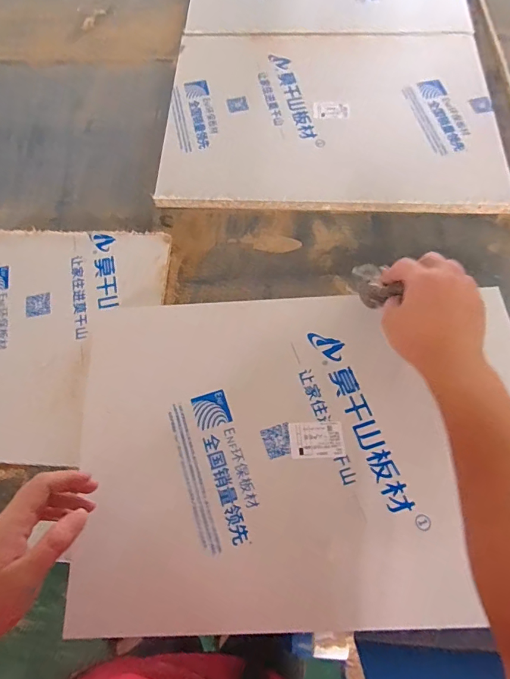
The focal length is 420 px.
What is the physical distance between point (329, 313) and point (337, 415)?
13.2 centimetres

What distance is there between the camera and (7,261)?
23.59 inches

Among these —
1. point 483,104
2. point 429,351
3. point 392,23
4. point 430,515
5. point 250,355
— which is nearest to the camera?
point 429,351

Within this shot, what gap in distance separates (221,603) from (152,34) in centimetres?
99.2

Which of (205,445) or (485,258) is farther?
(485,258)

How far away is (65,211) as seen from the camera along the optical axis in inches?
26.30

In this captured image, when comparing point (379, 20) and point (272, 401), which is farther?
point (379, 20)

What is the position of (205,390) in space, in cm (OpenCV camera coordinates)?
(-6.0, 6.2, 49.7)

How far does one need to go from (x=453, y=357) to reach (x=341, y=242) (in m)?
0.308

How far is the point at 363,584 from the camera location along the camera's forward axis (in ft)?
1.357

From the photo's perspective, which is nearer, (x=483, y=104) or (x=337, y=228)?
(x=337, y=228)

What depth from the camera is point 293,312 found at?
54.2 centimetres

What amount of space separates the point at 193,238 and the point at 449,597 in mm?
540

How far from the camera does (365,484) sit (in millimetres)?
454

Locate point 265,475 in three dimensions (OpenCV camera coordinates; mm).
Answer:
(11, 150, 455)

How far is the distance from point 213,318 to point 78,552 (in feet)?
1.002

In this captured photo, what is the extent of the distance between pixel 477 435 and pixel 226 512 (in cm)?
25.0

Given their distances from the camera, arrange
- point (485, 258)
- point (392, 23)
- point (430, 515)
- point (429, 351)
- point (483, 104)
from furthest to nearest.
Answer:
point (392, 23) → point (483, 104) → point (485, 258) → point (430, 515) → point (429, 351)

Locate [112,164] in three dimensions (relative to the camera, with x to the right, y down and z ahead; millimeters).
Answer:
(-240, -293, 695)

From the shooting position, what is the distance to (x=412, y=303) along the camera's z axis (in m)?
0.409

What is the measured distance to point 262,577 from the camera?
0.410m

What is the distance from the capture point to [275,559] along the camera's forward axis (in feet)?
1.375

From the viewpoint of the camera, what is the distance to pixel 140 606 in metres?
0.399
